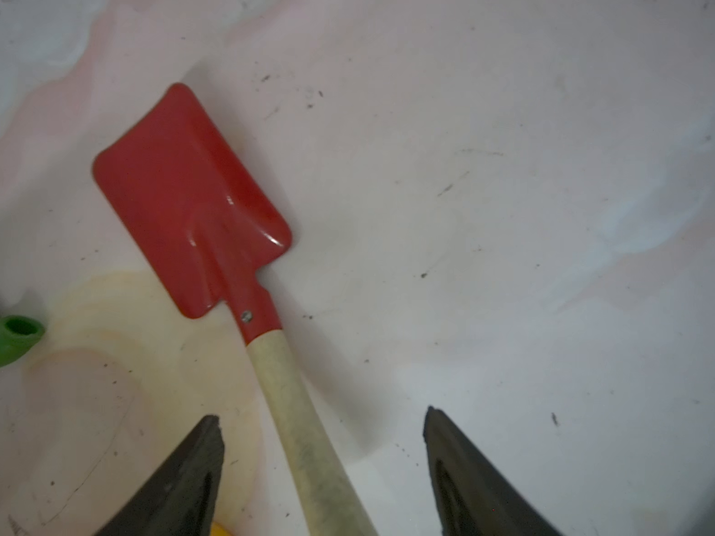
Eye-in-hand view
So is the red spade at [204, 223] left of the fingers, or right of them? Reply in plain English.
Answer: To line up with the red spade at [204, 223], the gripper must shift left.
How far do the fingertips need to slide left or right to match up with the wooden handle at [334, 512]? Reply in plain English.
Answer: With respect to the gripper tips, the lateral displacement of the wooden handle at [334, 512] is 0.4 centimeters to the right.
Tell me whether the jaws would still fall short of the red spade at [204, 223] once pushed 20 centimeters along their axis.
Answer: no
